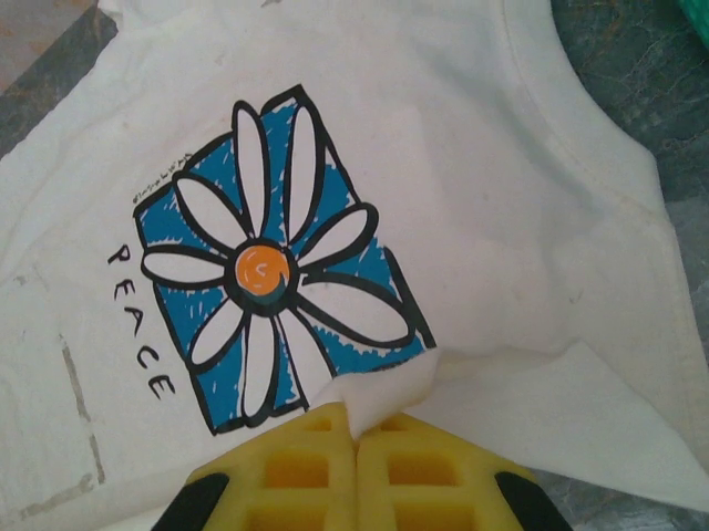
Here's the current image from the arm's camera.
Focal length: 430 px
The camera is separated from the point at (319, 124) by 11.7 inches.
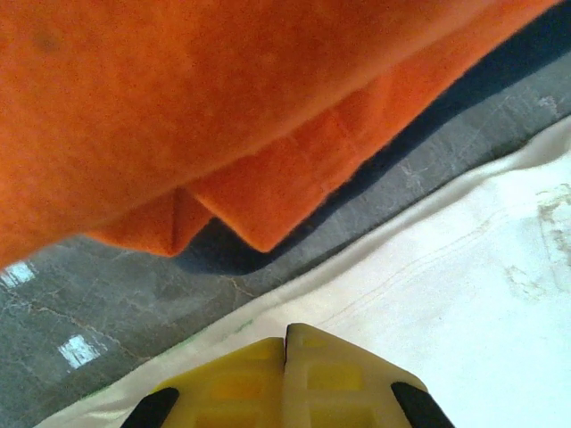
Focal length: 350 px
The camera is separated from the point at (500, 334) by 5.7 inches.
